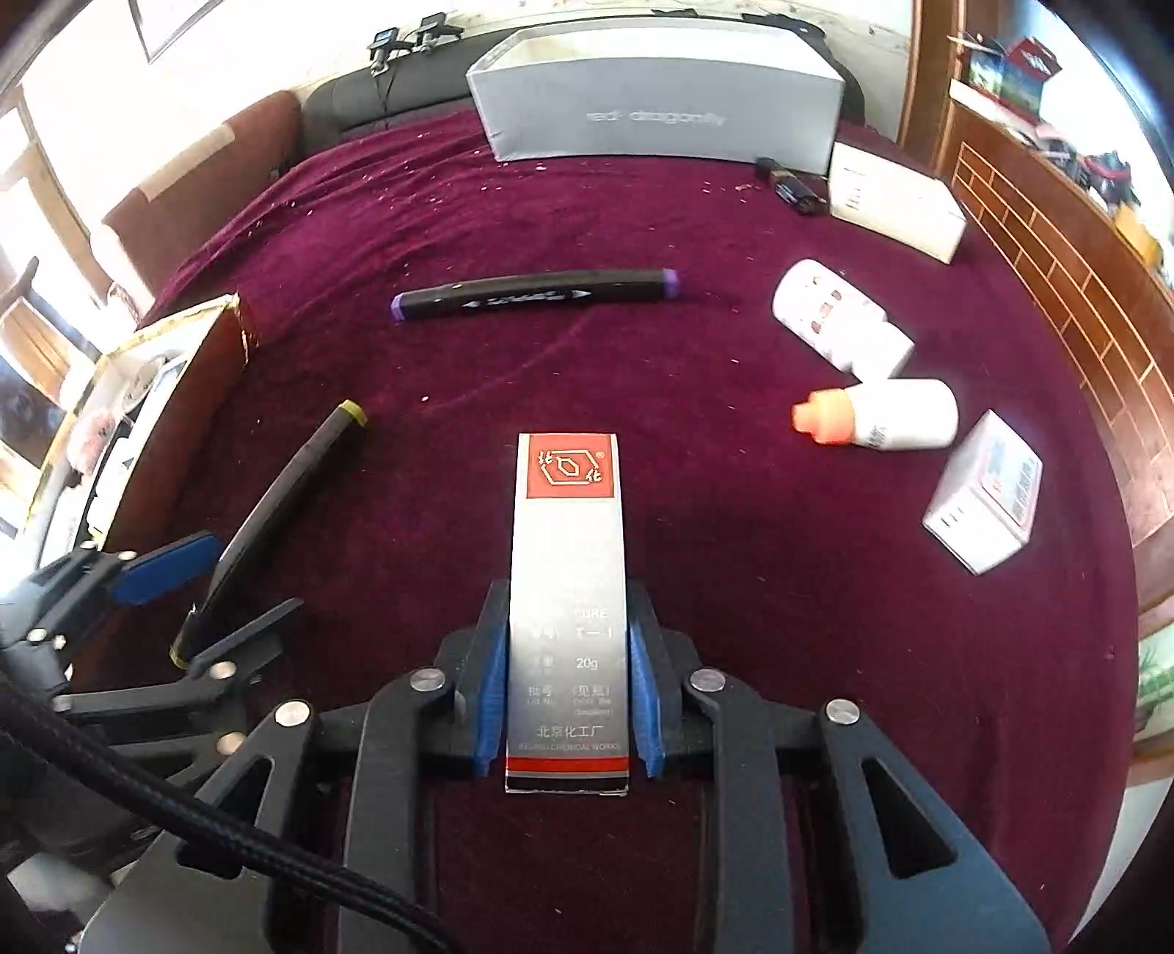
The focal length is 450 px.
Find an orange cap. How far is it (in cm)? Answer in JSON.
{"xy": [829, 419], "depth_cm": 14.6}
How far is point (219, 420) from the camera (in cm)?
21.5
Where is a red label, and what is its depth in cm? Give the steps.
Position in the image: (569, 465)
Endpoints: (527, 465), (612, 465)
Size in the image = 612 − 527 = 85 px
Physical size ≈ 2.2 cm
Depth = focal length × physical size / size in the image = 450 × 2.2 / 85 = 11.6 cm
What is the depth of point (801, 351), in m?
0.181
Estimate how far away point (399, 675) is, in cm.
13.6
